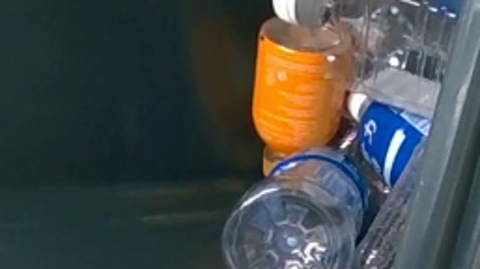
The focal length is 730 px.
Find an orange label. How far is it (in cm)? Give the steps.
Position in the image: (301, 96)
Opposite edges: (254, 90), (340, 108)
Size in the image = √((340 - 254)² + (108 - 90)²) = 88 px
Actual size ≈ 6.0 cm
Distance from the camera = focal length · actual size / size in the image = 730 · 6.0 / 88 = 49.8 cm
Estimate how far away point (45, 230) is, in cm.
40.9
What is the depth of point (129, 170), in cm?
47.6
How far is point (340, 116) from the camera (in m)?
0.51
